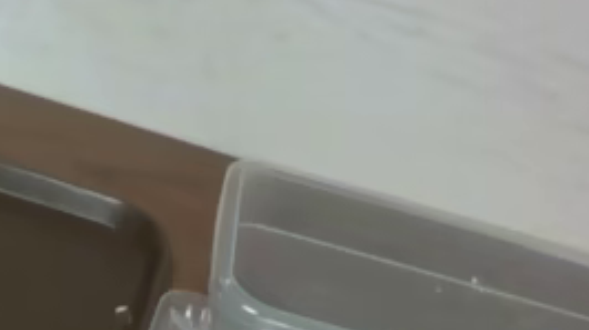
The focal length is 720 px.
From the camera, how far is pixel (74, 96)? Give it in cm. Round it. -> 61 cm.
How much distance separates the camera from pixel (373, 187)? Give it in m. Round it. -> 0.63 m.
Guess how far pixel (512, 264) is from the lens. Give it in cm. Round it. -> 39 cm.
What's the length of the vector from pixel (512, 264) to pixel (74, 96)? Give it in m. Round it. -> 0.38 m.
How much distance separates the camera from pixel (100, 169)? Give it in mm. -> 526 mm.
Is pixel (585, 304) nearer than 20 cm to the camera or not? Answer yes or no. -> No.
